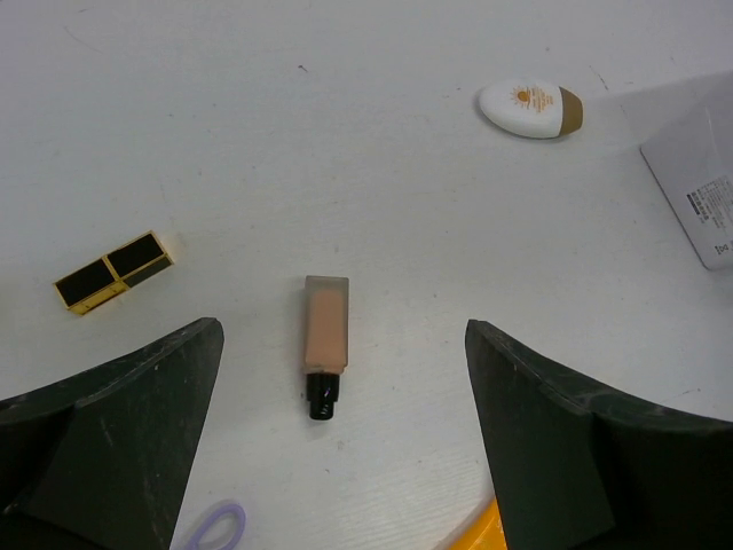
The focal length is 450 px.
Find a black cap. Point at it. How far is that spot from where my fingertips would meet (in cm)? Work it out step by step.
Where the fingertips would meet: at (341, 329), depth ~ 14.9 cm
Black cap: at (322, 386), depth ~ 31.1 cm
Forward = object depth - fingertip depth = 31.1 - 14.9 = 16.2 cm
Right of the fingertips ~ -1.9 cm
Down from the fingertips ~ 5.7 cm
Straight-line distance = sqrt(forward**2 + right**2 + down**2) = sqrt(16.2**2 + (-1.9)**2 + 5.7**2) = 17.3 cm
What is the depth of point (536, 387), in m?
0.090
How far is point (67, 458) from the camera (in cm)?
7.3
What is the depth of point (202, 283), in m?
0.342
